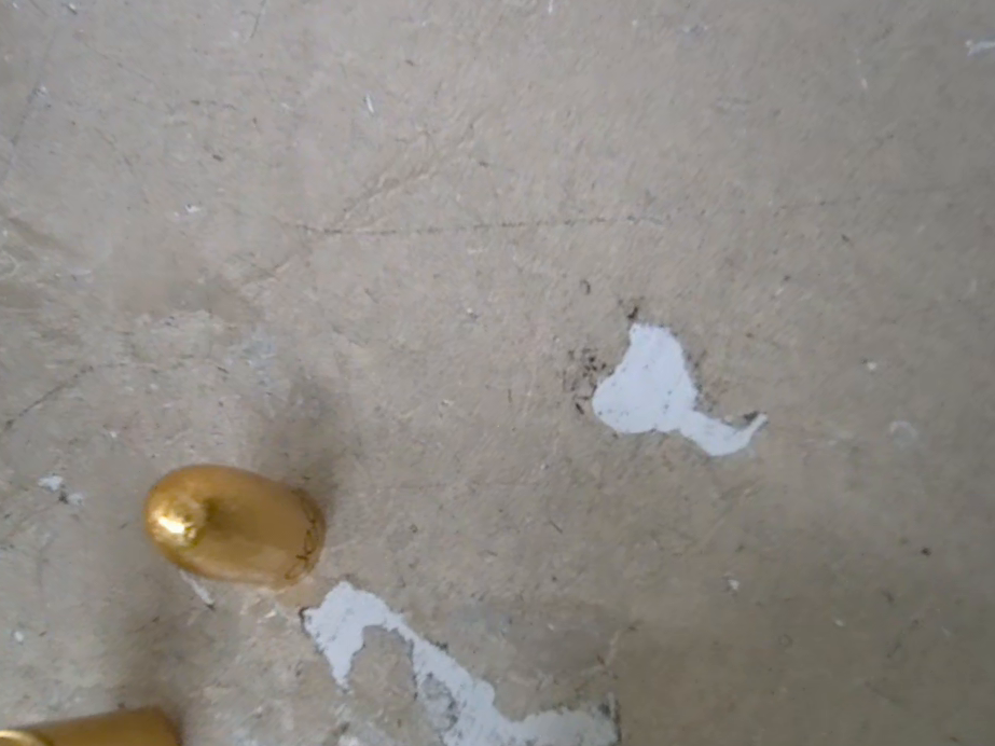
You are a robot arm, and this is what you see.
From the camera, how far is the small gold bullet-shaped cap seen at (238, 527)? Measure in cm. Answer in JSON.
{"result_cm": 11.7}
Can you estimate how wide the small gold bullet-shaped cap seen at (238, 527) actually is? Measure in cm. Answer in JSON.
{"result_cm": 1.8}
